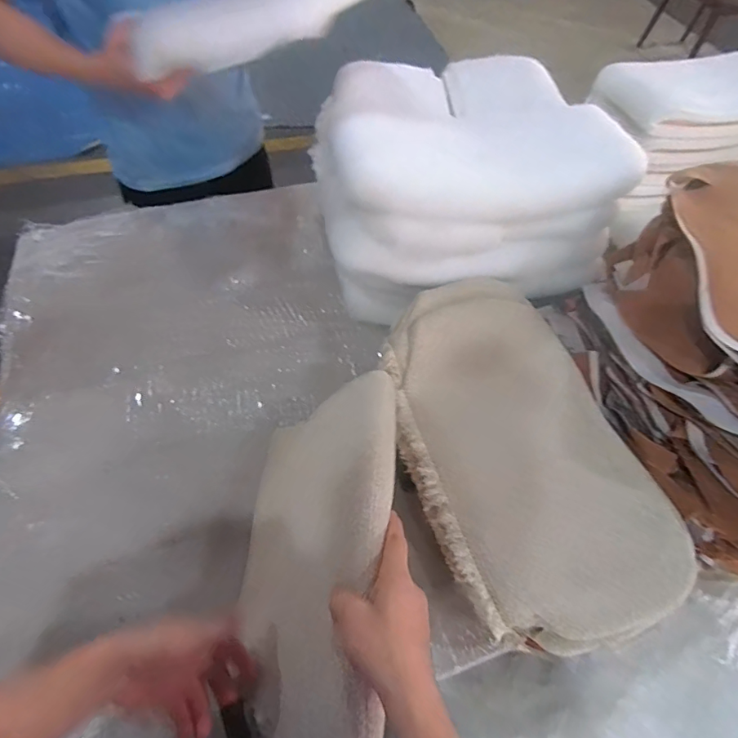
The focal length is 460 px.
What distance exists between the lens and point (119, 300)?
879 mm

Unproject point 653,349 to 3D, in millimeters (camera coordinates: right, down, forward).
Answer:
(379, -26, 607)

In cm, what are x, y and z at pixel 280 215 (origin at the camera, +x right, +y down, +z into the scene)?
(-20.1, -34.7, 103.2)

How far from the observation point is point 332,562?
1.582ft

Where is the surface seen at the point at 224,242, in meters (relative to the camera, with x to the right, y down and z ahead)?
(-0.308, -0.268, 0.968)

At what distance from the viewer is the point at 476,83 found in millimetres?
860

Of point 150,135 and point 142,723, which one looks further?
point 150,135

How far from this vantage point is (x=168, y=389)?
778 mm

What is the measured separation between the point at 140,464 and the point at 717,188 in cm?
89.8

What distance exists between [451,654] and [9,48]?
1.184 m

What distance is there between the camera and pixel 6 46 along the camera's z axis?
0.772 metres

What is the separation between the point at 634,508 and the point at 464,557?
226 millimetres

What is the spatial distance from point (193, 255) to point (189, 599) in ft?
2.145

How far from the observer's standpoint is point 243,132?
1034 mm

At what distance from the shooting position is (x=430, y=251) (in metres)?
0.669

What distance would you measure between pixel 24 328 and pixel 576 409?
933mm

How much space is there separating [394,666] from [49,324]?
822mm

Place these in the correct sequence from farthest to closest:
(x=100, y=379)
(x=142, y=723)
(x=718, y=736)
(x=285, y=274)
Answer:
(x=285, y=274), (x=100, y=379), (x=718, y=736), (x=142, y=723)

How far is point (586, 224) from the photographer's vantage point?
68.9 centimetres

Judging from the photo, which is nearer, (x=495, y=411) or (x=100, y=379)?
(x=495, y=411)

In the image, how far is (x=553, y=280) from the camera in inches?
30.14

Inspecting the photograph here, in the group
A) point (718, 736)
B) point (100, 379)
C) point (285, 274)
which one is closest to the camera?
point (718, 736)

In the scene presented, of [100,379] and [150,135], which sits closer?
[100,379]
